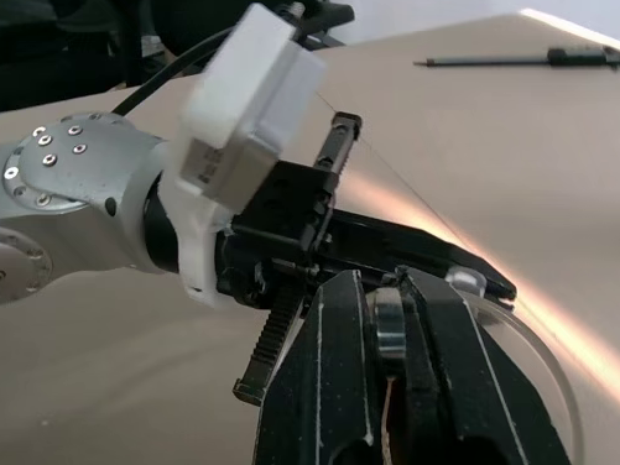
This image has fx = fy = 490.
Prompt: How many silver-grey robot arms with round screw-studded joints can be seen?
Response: Just one

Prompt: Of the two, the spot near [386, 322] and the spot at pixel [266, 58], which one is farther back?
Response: The spot at pixel [266, 58] sits farther back.

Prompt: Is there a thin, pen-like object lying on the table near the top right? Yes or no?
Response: Yes, there is

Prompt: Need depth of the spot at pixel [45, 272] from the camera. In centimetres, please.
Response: Roughly 19.7cm from the viewpoint.

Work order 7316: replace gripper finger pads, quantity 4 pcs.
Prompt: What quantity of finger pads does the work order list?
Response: 4 pcs

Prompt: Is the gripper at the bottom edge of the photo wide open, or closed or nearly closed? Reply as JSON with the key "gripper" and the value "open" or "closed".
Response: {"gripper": "closed"}

